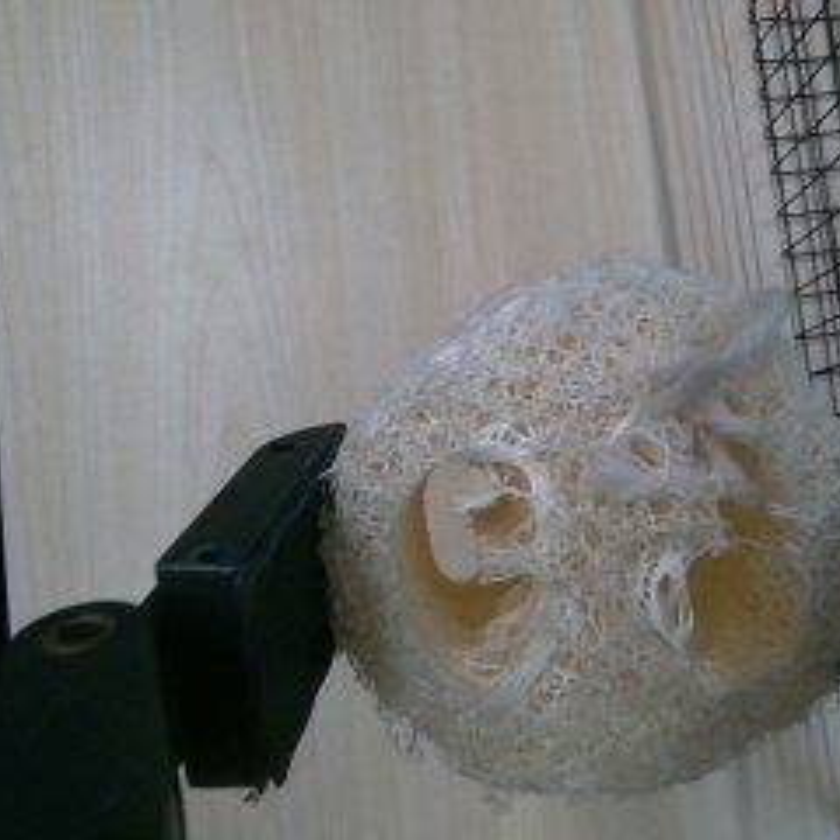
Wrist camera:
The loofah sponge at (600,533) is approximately 2 inches in width.
